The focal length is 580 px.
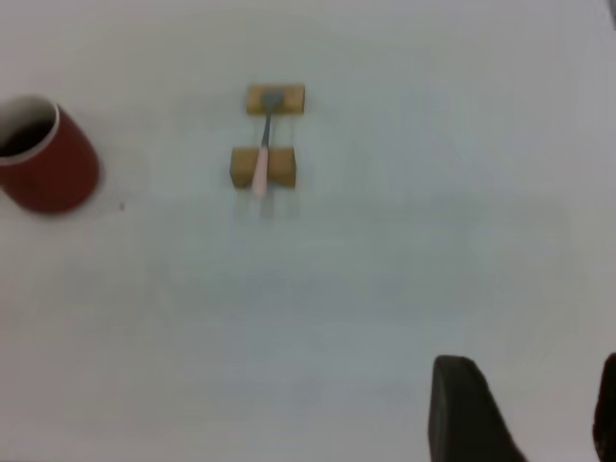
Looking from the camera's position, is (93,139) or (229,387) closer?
(229,387)

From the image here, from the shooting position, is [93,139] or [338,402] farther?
[93,139]

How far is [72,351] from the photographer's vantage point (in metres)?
0.51

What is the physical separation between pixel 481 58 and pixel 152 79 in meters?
0.37

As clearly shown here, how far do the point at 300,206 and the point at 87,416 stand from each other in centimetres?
26.3

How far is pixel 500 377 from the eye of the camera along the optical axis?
18.83 inches

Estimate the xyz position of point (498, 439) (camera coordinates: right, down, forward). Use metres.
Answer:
(0.030, 0.032, 0.092)

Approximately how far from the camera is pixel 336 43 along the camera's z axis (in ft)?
2.21

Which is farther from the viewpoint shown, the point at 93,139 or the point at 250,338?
the point at 93,139

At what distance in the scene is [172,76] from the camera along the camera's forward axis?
66.3cm

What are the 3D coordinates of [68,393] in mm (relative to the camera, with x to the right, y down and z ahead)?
(-195, 131, 493)

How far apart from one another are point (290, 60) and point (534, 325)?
38.5cm

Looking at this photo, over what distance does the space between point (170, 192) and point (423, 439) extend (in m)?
0.33

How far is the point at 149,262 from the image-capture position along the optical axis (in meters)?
0.55

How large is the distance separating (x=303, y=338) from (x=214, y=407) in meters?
0.09

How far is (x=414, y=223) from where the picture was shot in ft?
1.81

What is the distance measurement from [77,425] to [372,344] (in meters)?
0.25

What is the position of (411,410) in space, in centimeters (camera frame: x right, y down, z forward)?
(8.7, 14.0, 47.0)

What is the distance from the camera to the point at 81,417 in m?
0.48

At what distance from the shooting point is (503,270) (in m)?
0.52

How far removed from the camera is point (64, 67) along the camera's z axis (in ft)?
2.22
